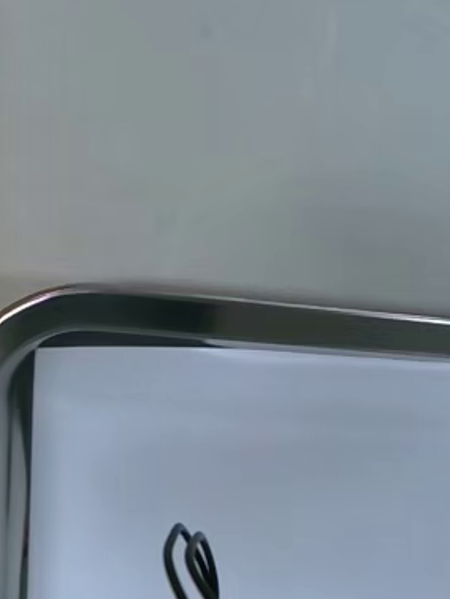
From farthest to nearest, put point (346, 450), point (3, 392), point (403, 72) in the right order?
1. point (346, 450)
2. point (403, 72)
3. point (3, 392)

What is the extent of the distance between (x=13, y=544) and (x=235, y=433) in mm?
83

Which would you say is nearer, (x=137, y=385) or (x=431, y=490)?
(x=137, y=385)

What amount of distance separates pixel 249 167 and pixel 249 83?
2.3 centimetres

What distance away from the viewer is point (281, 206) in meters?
0.20

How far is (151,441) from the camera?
202 millimetres

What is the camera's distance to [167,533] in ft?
0.70

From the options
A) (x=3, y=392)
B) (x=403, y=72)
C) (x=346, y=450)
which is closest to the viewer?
(x=3, y=392)

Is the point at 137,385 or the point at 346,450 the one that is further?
the point at 346,450

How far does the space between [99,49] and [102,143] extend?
2.5 centimetres

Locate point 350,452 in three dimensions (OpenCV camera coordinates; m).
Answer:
(0.043, 0.053, 0.219)

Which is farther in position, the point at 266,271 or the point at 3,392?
the point at 266,271

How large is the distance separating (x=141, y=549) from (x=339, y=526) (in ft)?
0.24

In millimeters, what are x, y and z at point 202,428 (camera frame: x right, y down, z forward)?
(-8, 43, 205)

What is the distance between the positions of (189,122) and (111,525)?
13.4cm

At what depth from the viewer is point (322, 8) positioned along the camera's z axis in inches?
7.23

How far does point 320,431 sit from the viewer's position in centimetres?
21.5

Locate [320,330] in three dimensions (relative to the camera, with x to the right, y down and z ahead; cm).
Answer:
(2.6, 0.9, 17.5)

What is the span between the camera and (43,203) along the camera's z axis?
181 millimetres

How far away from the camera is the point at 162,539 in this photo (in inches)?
8.38

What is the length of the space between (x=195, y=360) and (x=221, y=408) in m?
0.02

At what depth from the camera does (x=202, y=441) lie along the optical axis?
0.21 m

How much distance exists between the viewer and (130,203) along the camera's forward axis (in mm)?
186
